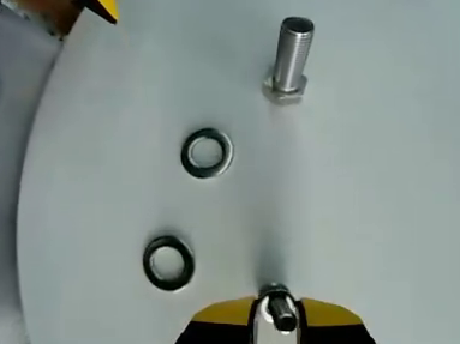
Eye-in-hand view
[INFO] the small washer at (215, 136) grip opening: 3.5 cm
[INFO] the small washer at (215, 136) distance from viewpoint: 16.9 cm
